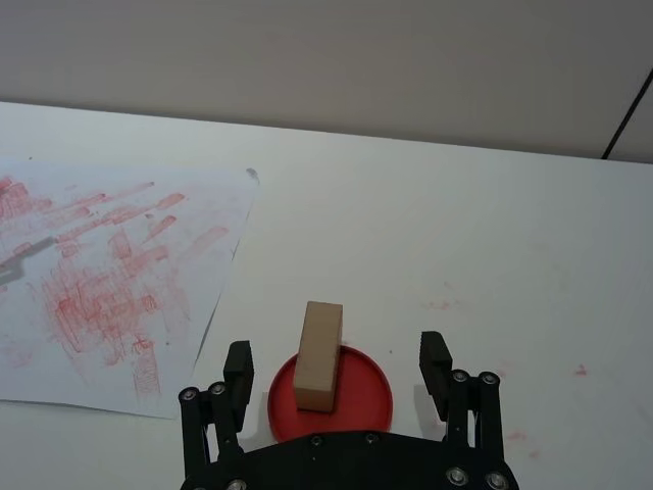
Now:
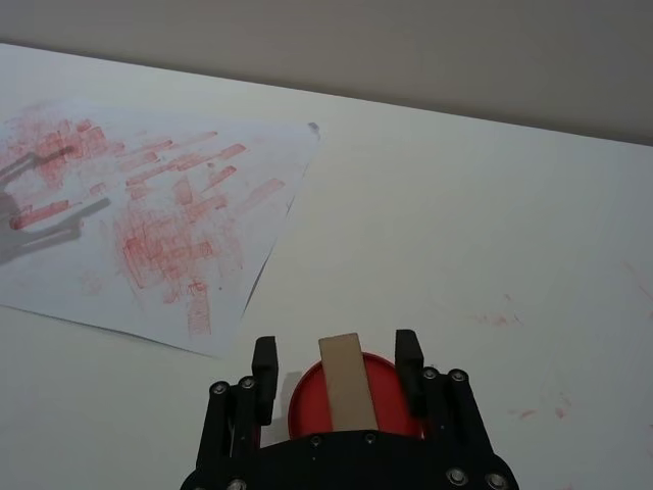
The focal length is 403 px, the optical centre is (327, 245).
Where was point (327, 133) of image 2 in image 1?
[265, 178]
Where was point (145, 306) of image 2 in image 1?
[84, 371]
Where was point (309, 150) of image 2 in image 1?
[250, 195]
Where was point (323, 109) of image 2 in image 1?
[260, 155]
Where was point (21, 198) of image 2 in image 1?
out of view
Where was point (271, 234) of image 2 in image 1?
[218, 281]
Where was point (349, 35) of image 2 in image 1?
[280, 85]
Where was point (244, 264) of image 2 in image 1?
[191, 315]
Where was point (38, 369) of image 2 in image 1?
out of view
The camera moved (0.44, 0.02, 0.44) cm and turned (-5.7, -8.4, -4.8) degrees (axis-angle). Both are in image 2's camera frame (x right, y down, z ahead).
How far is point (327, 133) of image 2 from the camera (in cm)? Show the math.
Match in image 1: (265, 178)
Lens distortion: small
Corrected for the turn = (265, 178) rotated by (5.7, 8.4, 4.8) degrees = (331, 134)
Shift in x = 331 - 327 = 4 px, too small to triangulate
Depth ≈ 32.7 cm
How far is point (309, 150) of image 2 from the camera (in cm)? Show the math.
Match in image 1: (250, 195)
Lens distortion: small
Corrected for the turn = (250, 195) rotated by (5.7, 8.4, 4.8) degrees = (315, 151)
Shift in x = 315 - 309 = 6 px, too small to triangulate
Depth ≈ 31.8 cm
